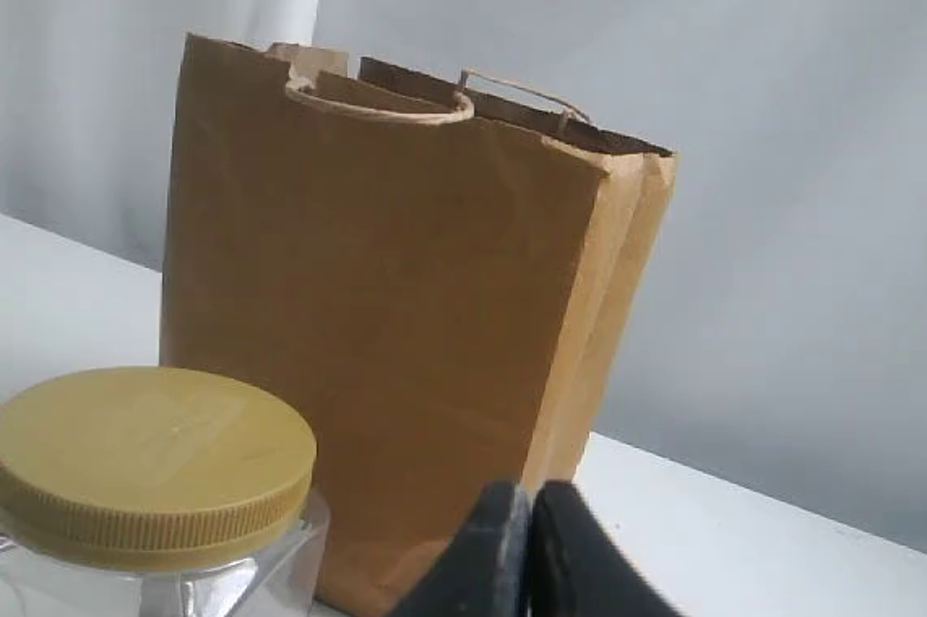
Prompt: is it lined up with the jar at (x=148, y=536) within 51 millimeters or not
Format: JSON
Response: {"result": false}

Prompt: is it lined up with the bag at (x=390, y=307) within 40 millimeters or not
Format: JSON
Response: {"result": false}

Prompt: How far forward must the end effector still travel before its fingertips draw level with the jar at (x=148, y=536)? Measure in mm. Format: JSON
Response: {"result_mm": 88}

Prompt: Camera distance of the bag at (x=390, y=307)? Measure in mm. Format: JSON
Response: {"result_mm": 369}

